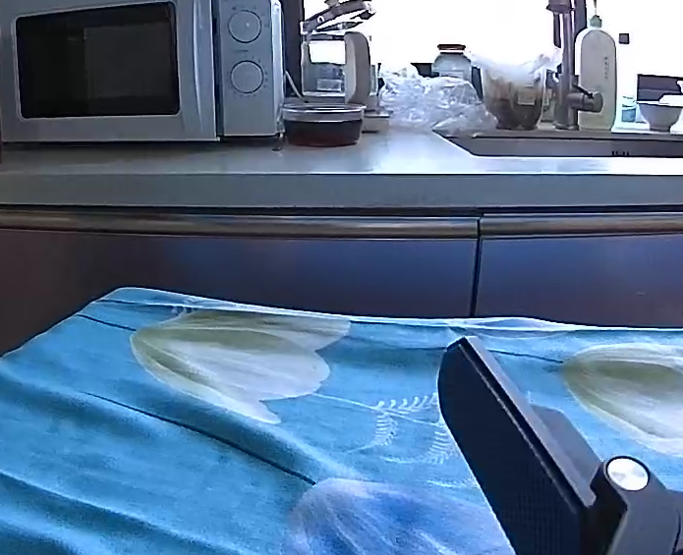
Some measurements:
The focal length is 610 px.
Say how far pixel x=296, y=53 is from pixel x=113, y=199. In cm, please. 61.5
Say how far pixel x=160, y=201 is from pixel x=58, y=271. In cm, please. 17.1
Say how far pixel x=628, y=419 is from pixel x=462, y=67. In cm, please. 97.4
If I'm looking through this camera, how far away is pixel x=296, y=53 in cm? 114.5
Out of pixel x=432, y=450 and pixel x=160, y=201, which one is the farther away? pixel x=160, y=201
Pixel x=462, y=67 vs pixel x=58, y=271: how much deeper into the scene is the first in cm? 47.2
